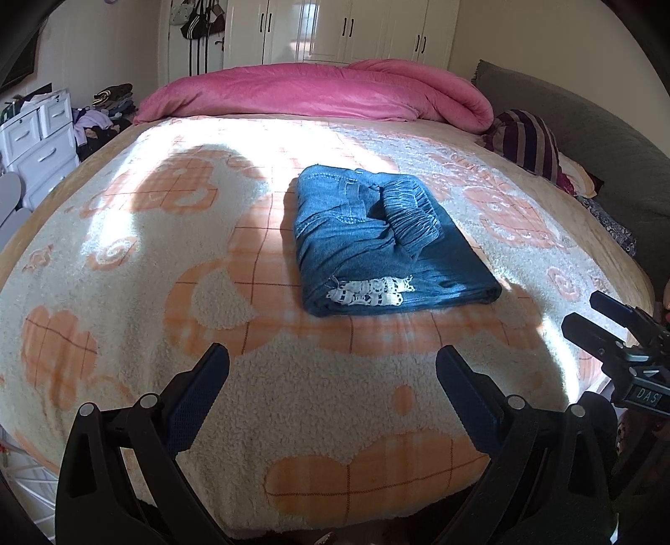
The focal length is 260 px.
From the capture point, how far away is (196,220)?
0.848ft

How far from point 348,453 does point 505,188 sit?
1.930 ft

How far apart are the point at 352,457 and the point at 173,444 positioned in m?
0.114

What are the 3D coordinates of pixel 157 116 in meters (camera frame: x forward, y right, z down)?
(0.637, -0.642, -0.580)

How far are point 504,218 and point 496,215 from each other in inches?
0.78

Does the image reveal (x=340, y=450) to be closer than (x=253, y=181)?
Yes

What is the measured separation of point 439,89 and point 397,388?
1.333 meters

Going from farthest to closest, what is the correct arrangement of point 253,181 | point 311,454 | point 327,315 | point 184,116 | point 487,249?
1. point 184,116
2. point 253,181
3. point 487,249
4. point 327,315
5. point 311,454

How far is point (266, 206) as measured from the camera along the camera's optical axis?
0.291 m

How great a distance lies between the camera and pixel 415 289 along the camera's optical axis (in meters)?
0.205

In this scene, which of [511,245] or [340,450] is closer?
[340,450]

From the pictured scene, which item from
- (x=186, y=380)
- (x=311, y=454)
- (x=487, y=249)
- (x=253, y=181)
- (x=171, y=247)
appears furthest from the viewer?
(x=253, y=181)

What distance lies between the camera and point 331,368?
16.8cm

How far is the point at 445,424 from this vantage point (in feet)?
0.477

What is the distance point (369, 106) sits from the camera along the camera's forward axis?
748 mm

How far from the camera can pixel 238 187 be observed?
1.038 feet

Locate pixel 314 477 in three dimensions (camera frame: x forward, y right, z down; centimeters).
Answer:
(12.0, -1.1, 12.2)

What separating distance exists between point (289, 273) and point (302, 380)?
96mm

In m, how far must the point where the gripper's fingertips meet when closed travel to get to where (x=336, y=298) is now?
0.062

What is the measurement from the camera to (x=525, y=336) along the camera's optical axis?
0.650 feet

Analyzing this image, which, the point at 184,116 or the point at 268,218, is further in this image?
the point at 184,116

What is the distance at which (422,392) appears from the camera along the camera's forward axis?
0.161m

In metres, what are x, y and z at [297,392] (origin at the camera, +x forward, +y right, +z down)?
(0.153, -0.023, 0.075)

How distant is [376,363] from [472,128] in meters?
1.370

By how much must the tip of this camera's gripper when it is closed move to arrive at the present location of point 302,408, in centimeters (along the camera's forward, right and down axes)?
(1.6, -1.9, 4.9)

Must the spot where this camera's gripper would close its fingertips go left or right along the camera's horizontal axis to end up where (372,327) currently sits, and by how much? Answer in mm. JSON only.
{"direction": "right", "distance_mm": 31}

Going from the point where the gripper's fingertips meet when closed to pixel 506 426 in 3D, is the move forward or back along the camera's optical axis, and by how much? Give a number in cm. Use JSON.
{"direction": "back", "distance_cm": 7.7}
